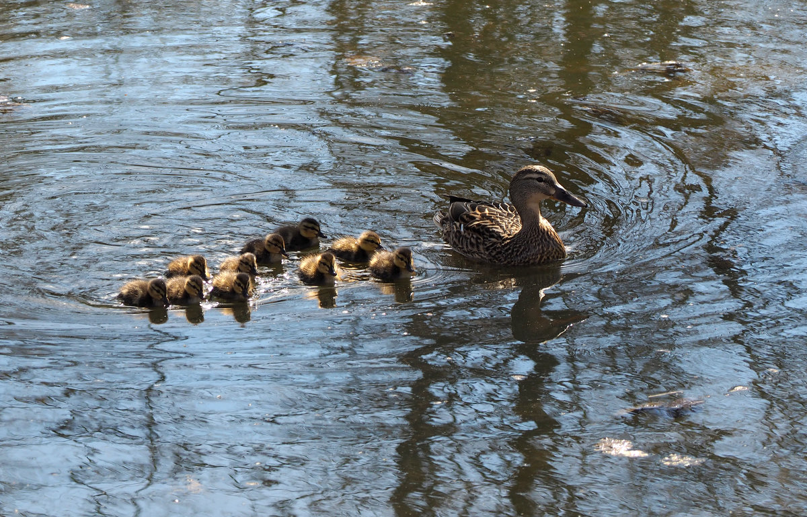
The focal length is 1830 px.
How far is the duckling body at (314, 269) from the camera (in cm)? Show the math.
Opposite edges: (296, 271), (336, 271)
Real size ≈ 22.9 cm
Size in pixels = 336 - 296 = 40 px
Distance = focal length · real size / size in pixels = 1830 · 22.9 / 40 = 1047.7 cm
